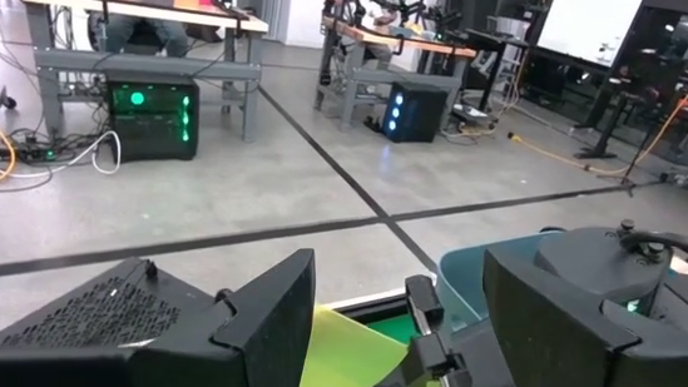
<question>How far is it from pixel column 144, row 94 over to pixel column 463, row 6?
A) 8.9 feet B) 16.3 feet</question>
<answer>A</answer>
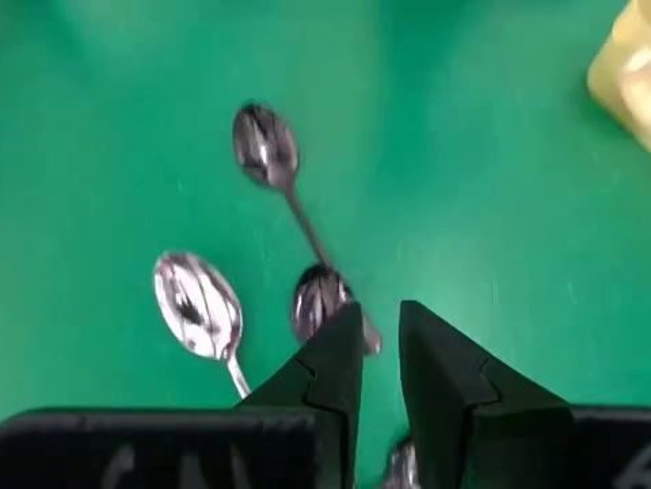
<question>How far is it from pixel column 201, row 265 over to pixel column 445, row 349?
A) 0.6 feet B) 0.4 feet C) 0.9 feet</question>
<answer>A</answer>
